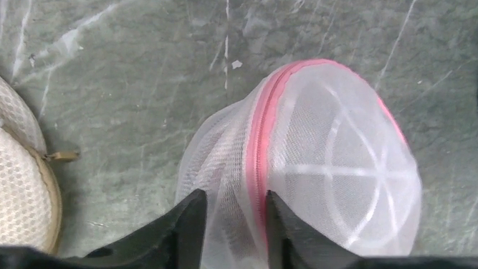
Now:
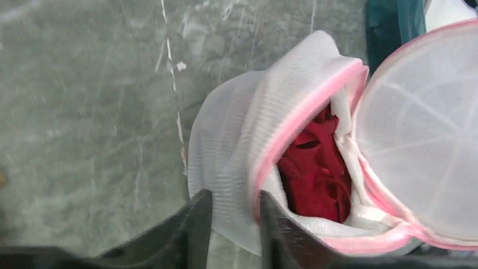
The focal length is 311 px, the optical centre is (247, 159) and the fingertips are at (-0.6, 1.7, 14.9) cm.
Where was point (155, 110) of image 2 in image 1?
[204, 106]
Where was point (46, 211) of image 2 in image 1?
[104, 183]
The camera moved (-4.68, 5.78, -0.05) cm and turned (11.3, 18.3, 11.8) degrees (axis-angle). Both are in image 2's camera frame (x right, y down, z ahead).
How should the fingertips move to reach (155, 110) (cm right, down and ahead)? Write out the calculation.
Match in image 1: (204, 106)
Lens distortion: small
With the camera's turn undone = (204, 106) rotated by (-11.3, -18.3, -11.8) degrees = (91, 187)
Parallax in y = 187 - 110 = 77 px
Pixels from centre = 187 - 159 = 28 px
Depth = (focal length * move down - pixels from centre * move ahead) / parallax = (311 * 5.78 - 28 * (-0.05)) / 77 = (1797.58 - (-1.4)) / 77 = 1798.98 / 77 = 23.4 cm
Right of the camera = (x - centre x) * depth / focal length = (155 - 247) * 23.4 / 311 = -6.9 cm
Down from the camera = (y - centre y) * depth / focal length = (110 - 159) * 23.4 / 311 = -3.7 cm
Offset = (right, down, depth) - fingertips = (-6.9, -3.7, 23.4) - (-0.6, 1.7, 14.9) = (-6.3, -5.4, 8.5) cm
Would closing now pinch that exact spot? no
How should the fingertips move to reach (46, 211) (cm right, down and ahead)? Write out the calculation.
Match in image 1: (104, 183)
Lens distortion: small
With the camera's turn undone = (104, 183) rotated by (-11.3, -18.3, -11.8) degrees = (-37, 311)
Parallax in y = 311 - 211 = 100 px
Pixels from centre = 311 - 159 = 152 px
Depth = (focal length * move down - pixels from centre * move ahead) / parallax = (311 * 5.78 - 152 * (-0.05)) / 100 = (1797.58 - (-7.6)) / 100 = 1805.18 / 100 = 18.1 cm
Right of the camera ≈ -11.9 cm
Down from the camera ≈ 3.1 cm
Offset = (right, down, depth) - fingertips = (-11.9, 3.1, 18.1) - (-0.6, 1.7, 14.9) = (-11.3, 1.4, 3.2) cm
Would closing now pinch that exact spot? no
